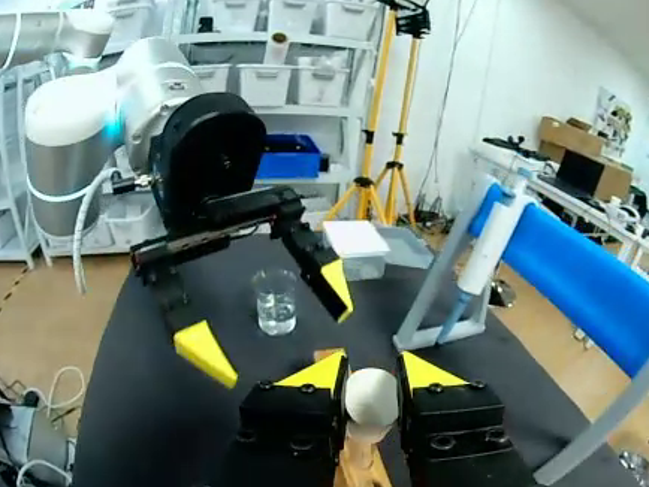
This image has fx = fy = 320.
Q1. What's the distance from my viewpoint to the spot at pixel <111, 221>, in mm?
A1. 1647

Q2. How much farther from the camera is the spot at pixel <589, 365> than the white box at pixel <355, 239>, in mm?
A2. 602

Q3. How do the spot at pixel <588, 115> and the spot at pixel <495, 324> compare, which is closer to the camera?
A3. spot at pixel <495, 324>

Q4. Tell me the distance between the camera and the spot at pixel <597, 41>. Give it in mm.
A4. 2115

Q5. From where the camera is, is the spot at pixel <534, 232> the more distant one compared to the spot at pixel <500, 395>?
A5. no

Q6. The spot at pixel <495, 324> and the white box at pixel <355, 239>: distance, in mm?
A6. 312

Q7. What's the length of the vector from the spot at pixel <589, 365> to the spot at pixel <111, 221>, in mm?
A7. 2969

